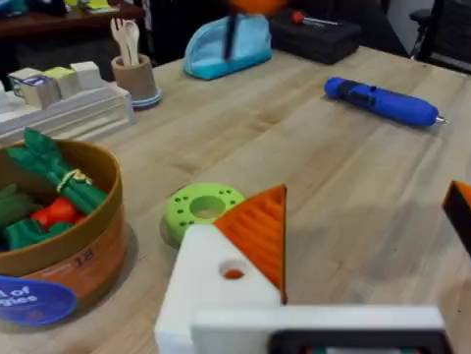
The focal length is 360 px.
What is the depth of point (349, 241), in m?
0.391
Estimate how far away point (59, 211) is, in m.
0.298
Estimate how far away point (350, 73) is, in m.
0.793
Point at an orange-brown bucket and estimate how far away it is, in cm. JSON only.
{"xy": [83, 250], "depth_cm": 25.9}
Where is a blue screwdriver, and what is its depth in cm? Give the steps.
Pixel: (384, 101)
Edges: (324, 87), (444, 120)
Apparent size = √((444 - 324)² + (120 - 87)²) = 124 px
Actual size ≈ 22.0 cm
Depth = focal length × actual size / apparent size = 360 × 22.0 / 124 = 63.9 cm
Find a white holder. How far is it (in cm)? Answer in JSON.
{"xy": [73, 116], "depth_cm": 48.0}
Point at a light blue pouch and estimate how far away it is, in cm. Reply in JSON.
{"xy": [249, 43], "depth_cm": 74.5}
